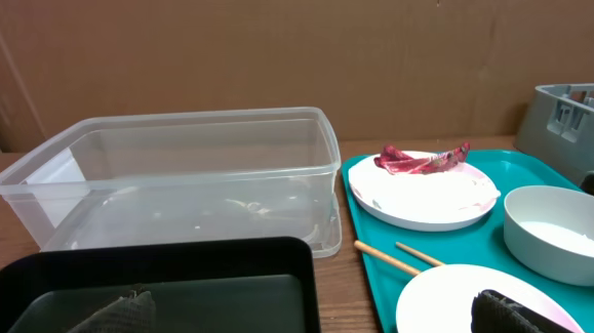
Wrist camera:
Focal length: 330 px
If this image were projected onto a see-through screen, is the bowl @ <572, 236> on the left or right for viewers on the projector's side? right
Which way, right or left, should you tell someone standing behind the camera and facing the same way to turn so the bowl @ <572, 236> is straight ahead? right
